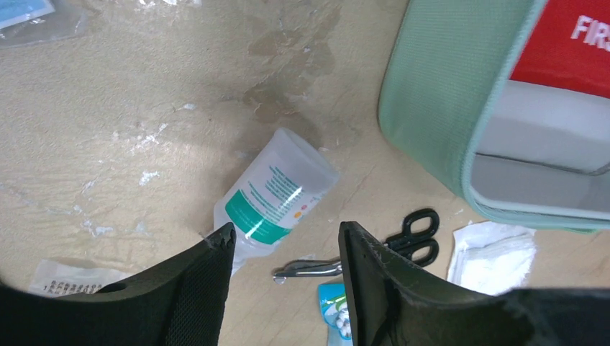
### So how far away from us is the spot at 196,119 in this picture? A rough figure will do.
7 inches

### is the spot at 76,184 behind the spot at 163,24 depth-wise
yes

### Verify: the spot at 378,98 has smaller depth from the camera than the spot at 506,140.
yes

